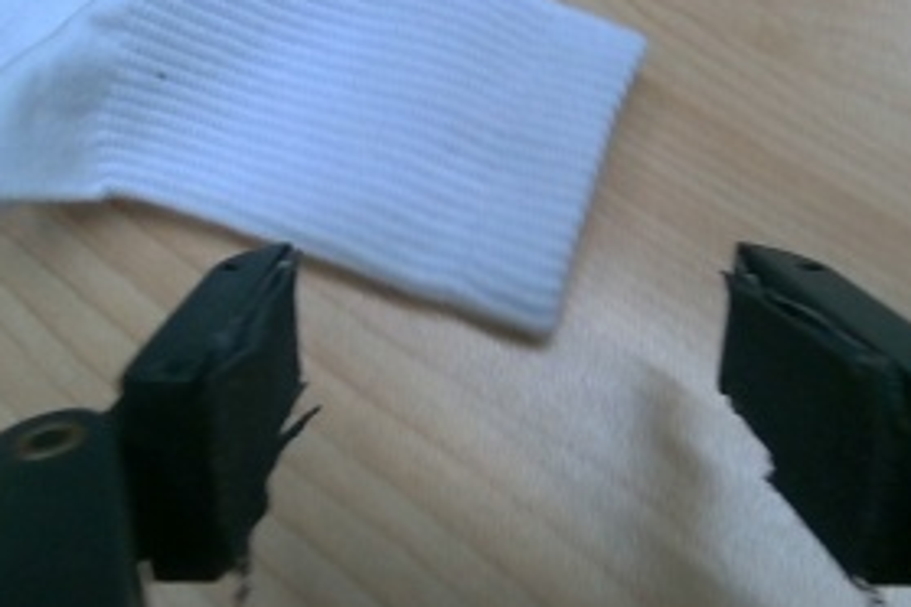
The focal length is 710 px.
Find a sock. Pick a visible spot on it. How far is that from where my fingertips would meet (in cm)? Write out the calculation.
Where the fingertips would meet: pixel (505, 292), depth ≈ 11.2 cm
Sock: pixel (308, 86), depth ≈ 15.8 cm
Forward = object depth - fingertip depth = 15.8 - 11.2 = 4.6 cm
Right of the fingertips ≈ -4.0 cm
Down from the fingertips ≈ -4.3 cm
Total distance = √(forward² + right² + down²) = √(4.6² + (-4.0)² + (-4.3)²) = 7.5 cm
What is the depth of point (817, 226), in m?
0.143
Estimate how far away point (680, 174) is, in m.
0.151
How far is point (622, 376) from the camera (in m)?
0.136
